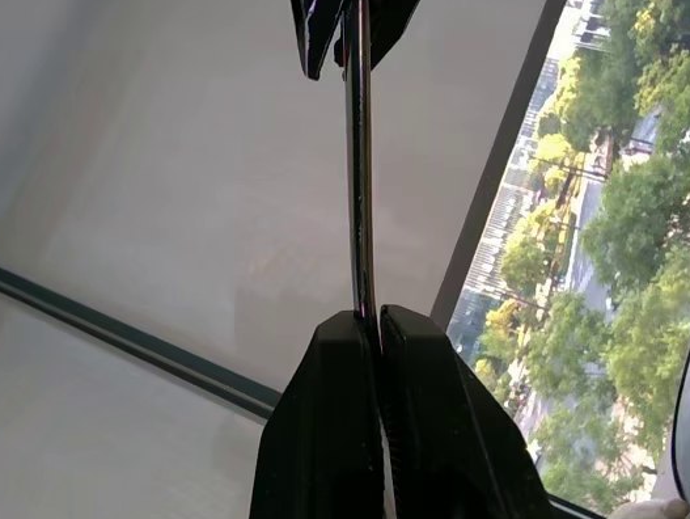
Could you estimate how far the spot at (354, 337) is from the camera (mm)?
82
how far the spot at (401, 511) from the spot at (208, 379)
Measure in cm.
70.1
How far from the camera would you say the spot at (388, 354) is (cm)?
8.5
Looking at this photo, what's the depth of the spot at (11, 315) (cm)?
77.0
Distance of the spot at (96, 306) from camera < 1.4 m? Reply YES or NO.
YES
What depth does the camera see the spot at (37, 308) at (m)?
0.763
